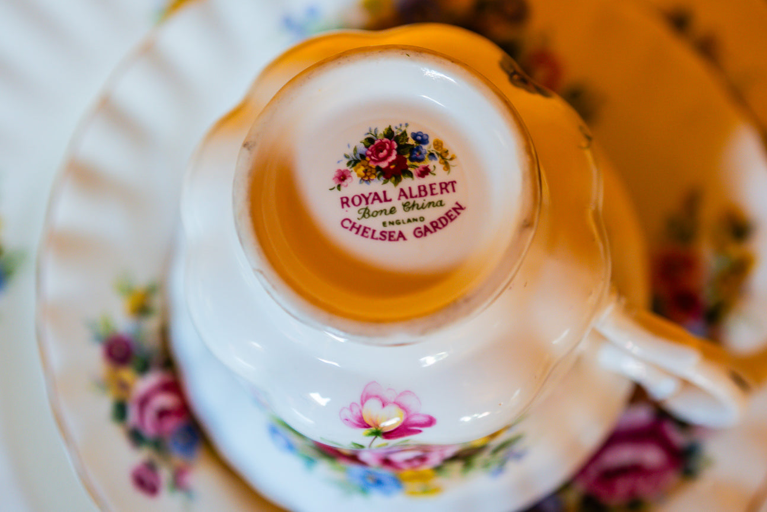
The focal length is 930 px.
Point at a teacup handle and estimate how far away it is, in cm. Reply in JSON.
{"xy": [673, 366], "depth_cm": 15.8}
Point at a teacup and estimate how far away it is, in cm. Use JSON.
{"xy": [425, 256], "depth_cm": 14.5}
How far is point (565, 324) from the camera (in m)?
0.147
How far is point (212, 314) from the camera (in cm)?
15.0
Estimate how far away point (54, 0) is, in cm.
21.8
